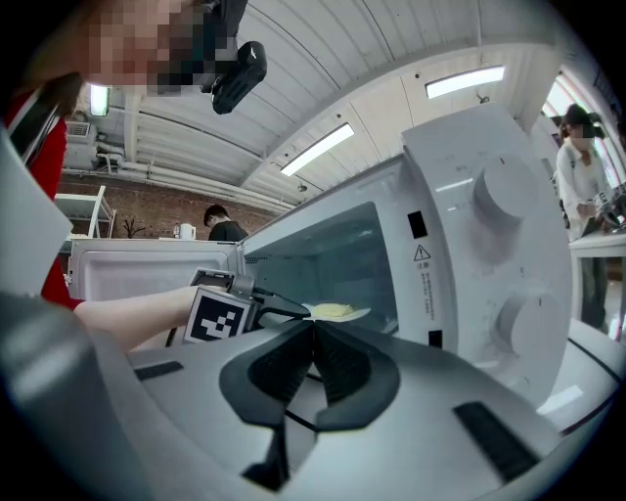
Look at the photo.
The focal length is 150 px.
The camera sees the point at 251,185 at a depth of two hundred fifty-nine centimetres.
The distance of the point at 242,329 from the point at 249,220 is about two hundred ninety-one centimetres.
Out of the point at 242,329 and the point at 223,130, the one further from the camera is the point at 223,130.
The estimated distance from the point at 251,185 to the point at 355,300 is two hundred ninety centimetres.
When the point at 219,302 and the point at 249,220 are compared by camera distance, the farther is the point at 249,220.
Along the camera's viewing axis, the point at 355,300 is thirty-nine centimetres out.
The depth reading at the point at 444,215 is seven centimetres.
